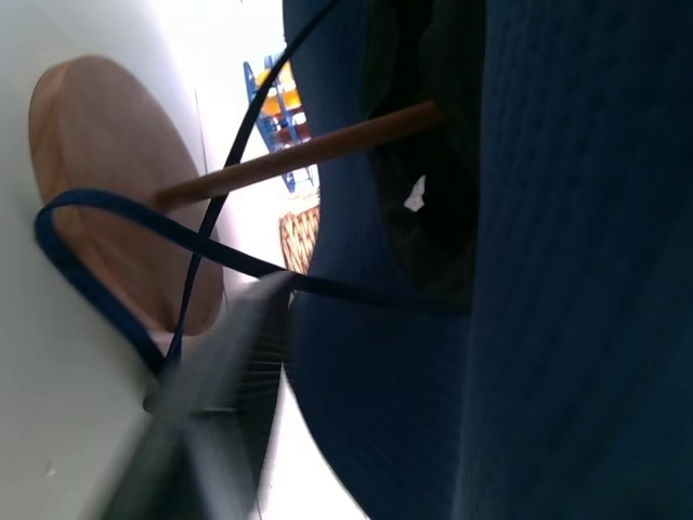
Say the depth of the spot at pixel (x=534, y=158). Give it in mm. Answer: It's 77 millimeters away.
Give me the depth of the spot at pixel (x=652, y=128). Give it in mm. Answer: 61 millimeters from the camera.
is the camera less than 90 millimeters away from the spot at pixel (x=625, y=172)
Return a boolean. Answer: True
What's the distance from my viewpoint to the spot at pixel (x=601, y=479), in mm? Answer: Somewhere near 70 millimeters.
